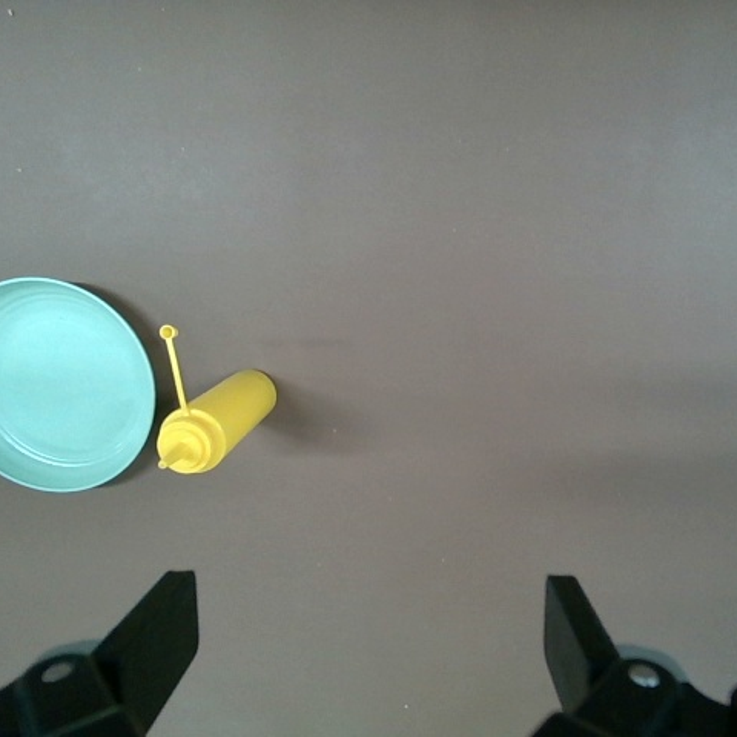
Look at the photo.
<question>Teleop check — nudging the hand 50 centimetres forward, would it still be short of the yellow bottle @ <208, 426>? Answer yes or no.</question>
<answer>No</answer>
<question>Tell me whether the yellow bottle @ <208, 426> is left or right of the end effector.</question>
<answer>Left</answer>
